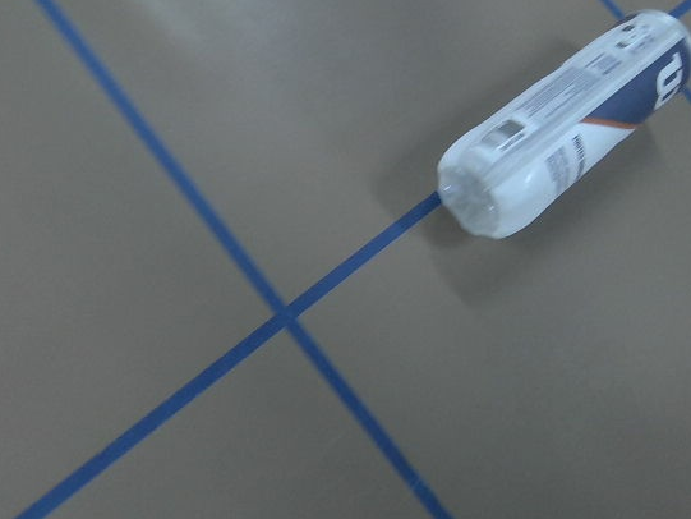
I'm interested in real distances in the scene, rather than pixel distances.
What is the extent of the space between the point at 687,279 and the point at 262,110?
1.179 ft

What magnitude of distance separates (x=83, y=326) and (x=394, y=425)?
0.675 ft

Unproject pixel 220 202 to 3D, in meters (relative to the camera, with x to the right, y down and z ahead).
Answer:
(-0.085, -0.039, 0.406)

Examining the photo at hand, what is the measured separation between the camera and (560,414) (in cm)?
41.8

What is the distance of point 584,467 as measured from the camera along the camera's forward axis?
0.411 meters

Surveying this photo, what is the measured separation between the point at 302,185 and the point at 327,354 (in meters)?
0.120

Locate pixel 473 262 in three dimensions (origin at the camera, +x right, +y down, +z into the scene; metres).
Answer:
(0.094, 0.002, 0.435)

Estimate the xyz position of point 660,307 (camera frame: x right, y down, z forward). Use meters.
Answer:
(0.247, 0.037, 0.458)

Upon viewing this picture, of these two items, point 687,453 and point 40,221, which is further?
point 687,453

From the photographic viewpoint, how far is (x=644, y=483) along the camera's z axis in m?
0.417

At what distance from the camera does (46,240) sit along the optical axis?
375 mm

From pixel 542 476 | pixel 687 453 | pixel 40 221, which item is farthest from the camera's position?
pixel 687 453

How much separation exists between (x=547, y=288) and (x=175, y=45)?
0.325 m

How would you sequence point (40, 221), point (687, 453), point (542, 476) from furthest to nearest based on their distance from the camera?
point (687, 453) > point (542, 476) > point (40, 221)

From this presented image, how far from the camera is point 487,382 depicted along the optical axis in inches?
16.24

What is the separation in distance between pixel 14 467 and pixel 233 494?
0.406 ft

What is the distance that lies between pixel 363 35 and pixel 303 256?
0.617 feet

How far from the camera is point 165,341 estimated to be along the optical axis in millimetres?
376

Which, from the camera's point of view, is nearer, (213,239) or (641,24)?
(213,239)

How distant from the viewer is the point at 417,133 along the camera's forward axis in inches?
17.84

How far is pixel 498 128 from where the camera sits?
39.1 cm

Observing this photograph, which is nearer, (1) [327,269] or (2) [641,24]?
(1) [327,269]

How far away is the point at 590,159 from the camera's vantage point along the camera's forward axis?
1.342ft
